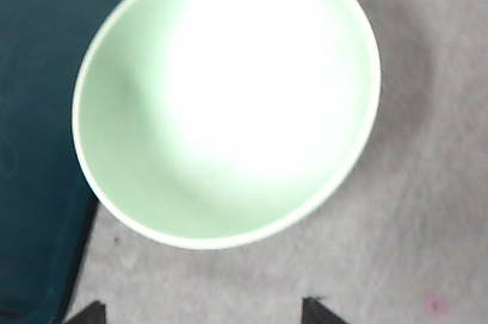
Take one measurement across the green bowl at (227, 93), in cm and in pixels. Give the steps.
Real size ~ 13.5 cm
Edge pixels: (82, 169), (369, 26)
Apparent size = sqrt((369 - 82)**2 + (169 - 26)**2) = 321 px
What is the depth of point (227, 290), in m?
0.264
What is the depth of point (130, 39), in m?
0.268
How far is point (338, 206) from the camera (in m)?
0.256
